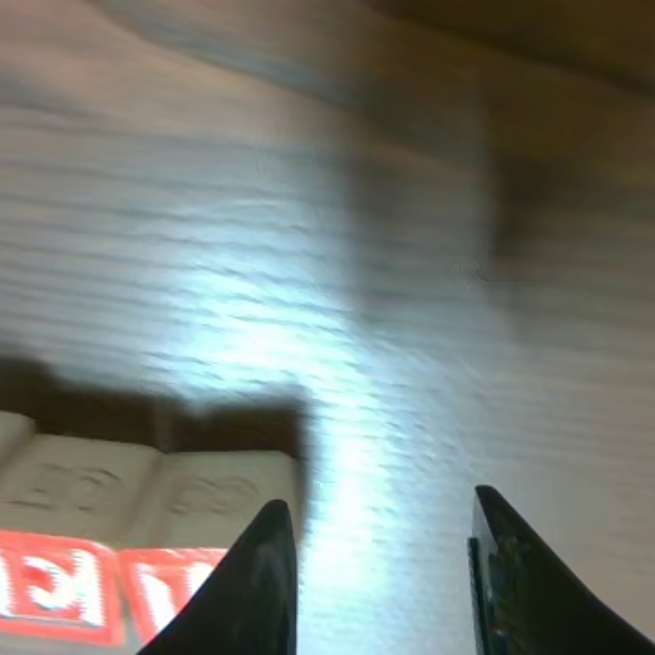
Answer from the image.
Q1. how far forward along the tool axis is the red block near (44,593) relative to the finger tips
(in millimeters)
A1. 13 millimeters

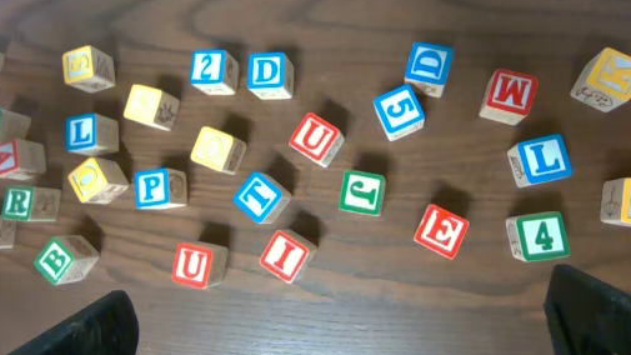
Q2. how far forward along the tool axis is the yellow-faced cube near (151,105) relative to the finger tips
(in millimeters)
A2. 260 millimeters

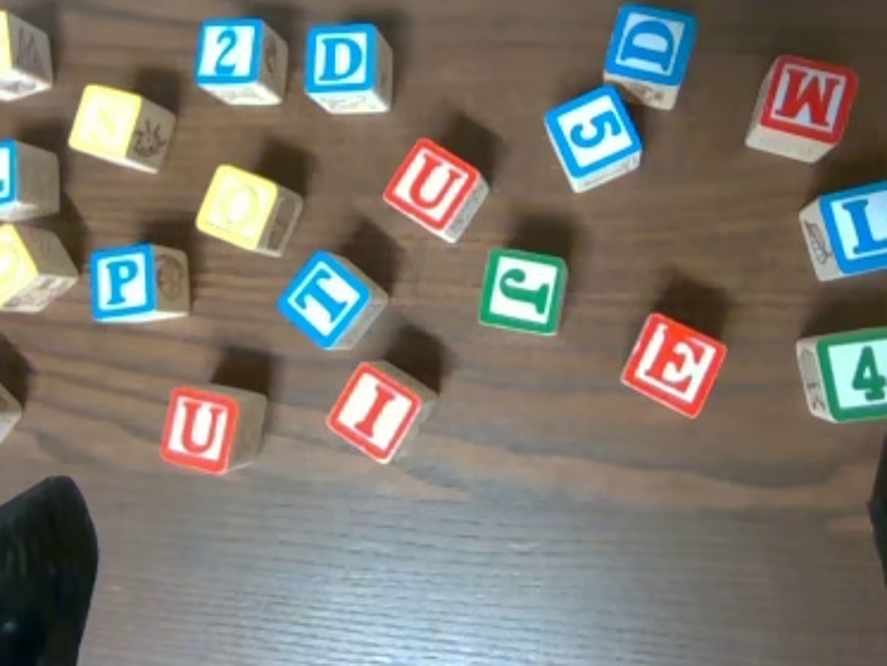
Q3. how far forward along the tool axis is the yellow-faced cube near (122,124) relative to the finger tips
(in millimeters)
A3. 260 millimeters

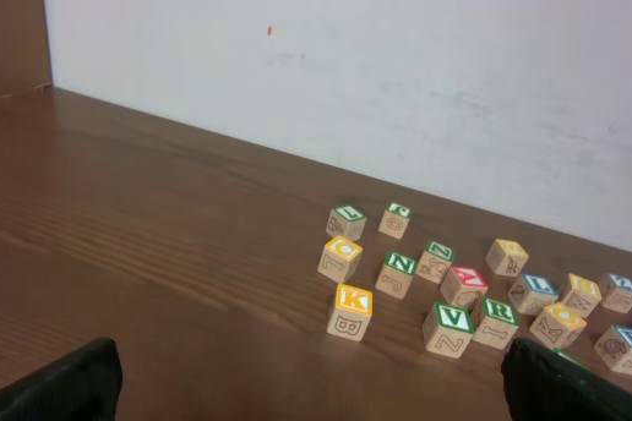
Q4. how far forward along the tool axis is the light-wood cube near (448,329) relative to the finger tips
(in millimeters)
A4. 178 millimeters

